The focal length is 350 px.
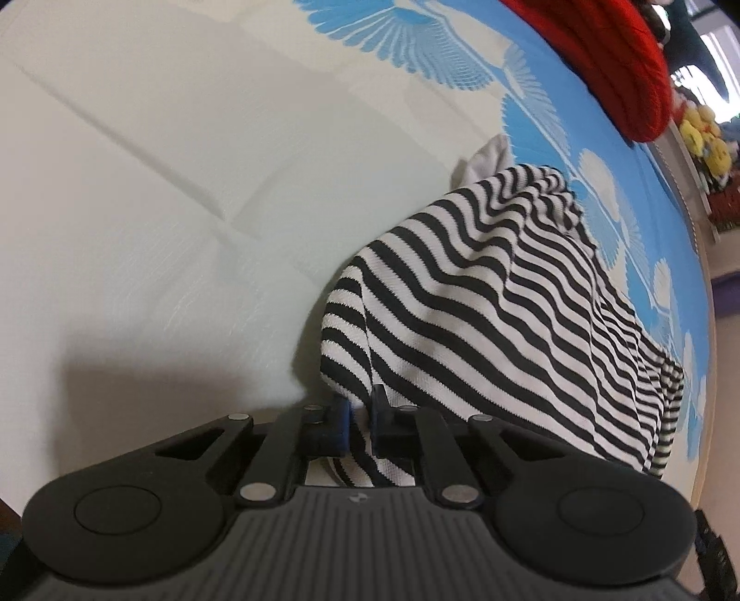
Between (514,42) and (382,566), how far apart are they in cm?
62.0

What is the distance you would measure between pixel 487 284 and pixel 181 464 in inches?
5.99

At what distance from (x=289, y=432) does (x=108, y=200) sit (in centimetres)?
14.3

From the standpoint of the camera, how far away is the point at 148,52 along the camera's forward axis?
14.5 centimetres

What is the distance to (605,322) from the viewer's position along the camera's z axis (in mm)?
236

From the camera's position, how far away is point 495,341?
159mm

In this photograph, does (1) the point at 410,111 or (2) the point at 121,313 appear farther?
(1) the point at 410,111

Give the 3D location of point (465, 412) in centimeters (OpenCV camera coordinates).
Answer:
(4.8, 4.9, 15.1)

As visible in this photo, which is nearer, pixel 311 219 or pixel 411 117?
pixel 311 219

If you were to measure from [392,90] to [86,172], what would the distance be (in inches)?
8.49

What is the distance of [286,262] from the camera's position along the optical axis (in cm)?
16.7

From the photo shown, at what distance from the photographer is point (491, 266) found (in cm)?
16.9

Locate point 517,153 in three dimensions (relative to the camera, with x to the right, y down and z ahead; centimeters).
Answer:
(15.3, -15.1, 28.9)

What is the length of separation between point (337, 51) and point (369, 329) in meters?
0.21

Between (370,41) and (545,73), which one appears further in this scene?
(545,73)

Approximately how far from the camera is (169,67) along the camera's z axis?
0.495 feet

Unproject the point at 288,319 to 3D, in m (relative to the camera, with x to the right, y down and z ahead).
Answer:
(-0.035, 0.006, 0.162)

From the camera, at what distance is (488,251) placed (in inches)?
6.87

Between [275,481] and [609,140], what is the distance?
766 mm

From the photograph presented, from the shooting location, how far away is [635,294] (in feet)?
1.25

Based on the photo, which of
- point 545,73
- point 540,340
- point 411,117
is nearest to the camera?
point 540,340

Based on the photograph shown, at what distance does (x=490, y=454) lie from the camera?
0.07 meters

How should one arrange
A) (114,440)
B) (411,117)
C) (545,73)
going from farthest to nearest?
(545,73) → (411,117) → (114,440)
